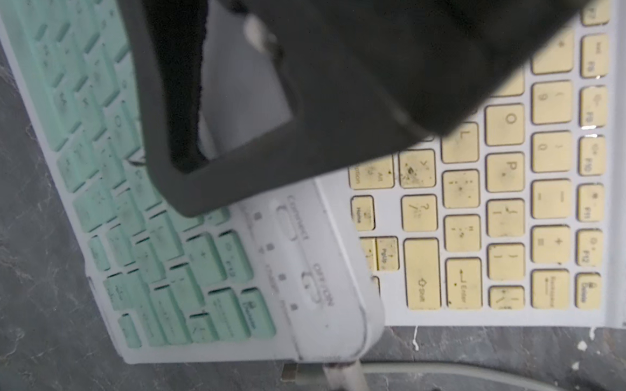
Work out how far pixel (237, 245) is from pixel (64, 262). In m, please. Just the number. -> 0.145
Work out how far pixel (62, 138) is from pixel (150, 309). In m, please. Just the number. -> 0.070
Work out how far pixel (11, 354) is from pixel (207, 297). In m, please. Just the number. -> 0.177
